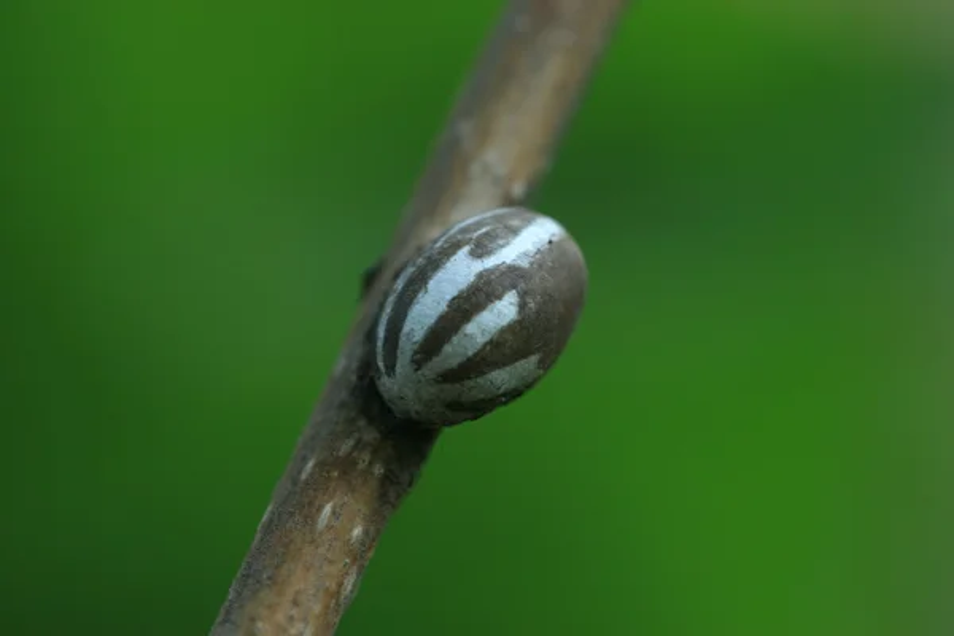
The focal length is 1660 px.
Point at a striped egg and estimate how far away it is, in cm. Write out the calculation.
Position in the image: (479, 317)
Edges: (391, 409), (563, 228)
Size in the image = √((563 − 391)² + (409 − 228)²) = 250 px
Physical size ≈ 1.1 cm
Distance = focal length × physical size ÷ size in the image = 1660 × 1.1 ÷ 250 = 7.3 cm
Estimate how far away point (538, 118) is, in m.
0.094
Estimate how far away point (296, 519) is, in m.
0.074
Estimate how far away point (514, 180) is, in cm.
9.1
